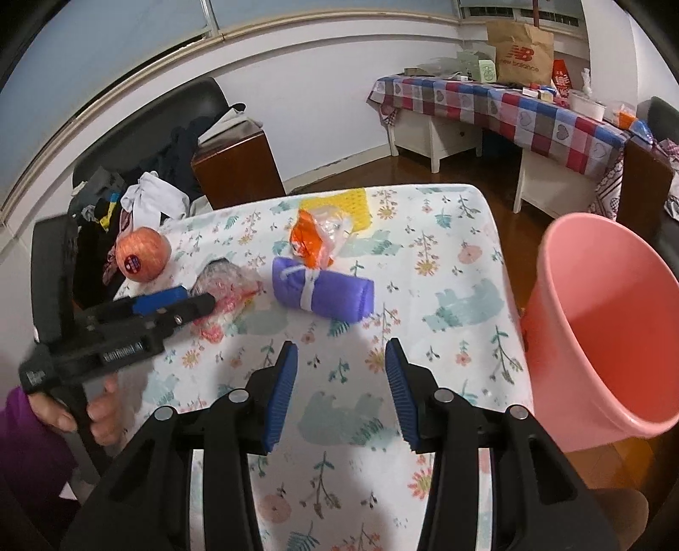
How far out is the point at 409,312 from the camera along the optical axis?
0.652 ft

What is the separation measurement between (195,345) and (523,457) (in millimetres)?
256

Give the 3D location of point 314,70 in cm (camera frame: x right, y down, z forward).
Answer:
(-13.6, -107.1, 102.2)

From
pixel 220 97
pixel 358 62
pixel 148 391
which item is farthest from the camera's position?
pixel 358 62

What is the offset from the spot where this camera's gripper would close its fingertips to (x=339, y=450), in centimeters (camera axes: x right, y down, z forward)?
(-0.2, 7.1, 1.0)

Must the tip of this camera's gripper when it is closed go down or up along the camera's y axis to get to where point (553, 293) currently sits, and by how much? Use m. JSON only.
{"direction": "up", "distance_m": 0.028}

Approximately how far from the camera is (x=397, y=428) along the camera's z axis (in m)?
0.142

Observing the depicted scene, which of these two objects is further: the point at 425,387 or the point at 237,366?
the point at 237,366

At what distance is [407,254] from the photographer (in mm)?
239

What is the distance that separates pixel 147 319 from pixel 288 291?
0.114 meters

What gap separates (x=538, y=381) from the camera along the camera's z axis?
148 millimetres

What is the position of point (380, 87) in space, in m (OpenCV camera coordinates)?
(0.222, -1.087, 1.173)

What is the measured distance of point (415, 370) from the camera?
9.1 centimetres

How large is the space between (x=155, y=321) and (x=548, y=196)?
1.186 meters

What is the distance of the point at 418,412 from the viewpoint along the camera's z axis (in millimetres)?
69

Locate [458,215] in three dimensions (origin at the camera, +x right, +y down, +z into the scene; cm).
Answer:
(12.6, -6.9, 25.4)

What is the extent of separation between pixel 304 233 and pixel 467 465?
0.649 ft

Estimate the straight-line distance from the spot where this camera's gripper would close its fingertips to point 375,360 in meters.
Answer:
0.059

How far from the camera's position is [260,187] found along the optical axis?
56.7 centimetres

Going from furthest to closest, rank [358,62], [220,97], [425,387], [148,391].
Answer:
1. [358,62]
2. [220,97]
3. [148,391]
4. [425,387]

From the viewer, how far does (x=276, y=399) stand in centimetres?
7.8

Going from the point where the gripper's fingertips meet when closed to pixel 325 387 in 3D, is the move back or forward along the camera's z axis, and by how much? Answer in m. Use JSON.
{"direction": "forward", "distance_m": 0.043}

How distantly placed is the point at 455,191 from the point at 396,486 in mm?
292

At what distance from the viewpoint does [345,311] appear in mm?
188

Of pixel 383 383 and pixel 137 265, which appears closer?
pixel 383 383

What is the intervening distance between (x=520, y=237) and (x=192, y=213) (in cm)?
115.6
